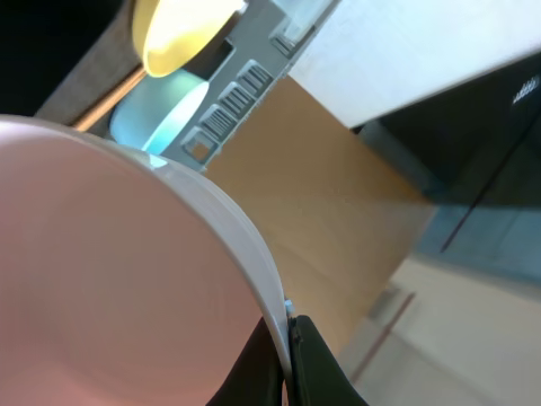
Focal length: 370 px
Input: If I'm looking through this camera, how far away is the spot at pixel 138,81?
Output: 346 millimetres.
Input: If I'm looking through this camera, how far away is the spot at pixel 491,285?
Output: 1525 millimetres.
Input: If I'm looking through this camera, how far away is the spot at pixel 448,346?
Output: 1565 millimetres.
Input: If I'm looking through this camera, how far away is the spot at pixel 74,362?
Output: 142 millimetres.
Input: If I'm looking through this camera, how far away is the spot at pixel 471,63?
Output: 611 millimetres.
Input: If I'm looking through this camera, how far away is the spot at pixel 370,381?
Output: 1805 millimetres.
